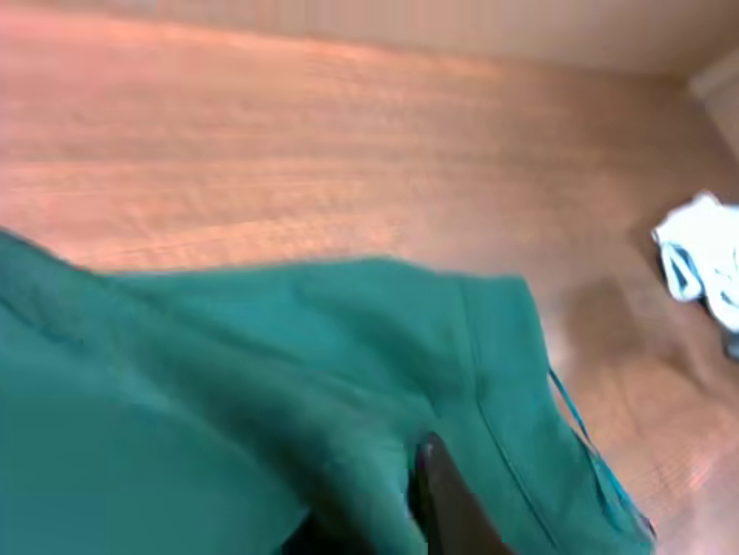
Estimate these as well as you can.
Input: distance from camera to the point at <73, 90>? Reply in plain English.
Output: Roughly 252 millimetres from the viewpoint.
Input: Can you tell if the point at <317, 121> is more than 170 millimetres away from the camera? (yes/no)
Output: Yes.
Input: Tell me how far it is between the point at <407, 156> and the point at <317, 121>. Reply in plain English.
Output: The distance is about 64 millimetres.
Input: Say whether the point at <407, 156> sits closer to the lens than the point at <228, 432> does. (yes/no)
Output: No.
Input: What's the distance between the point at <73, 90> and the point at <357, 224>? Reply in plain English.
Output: The distance is about 156 millimetres.
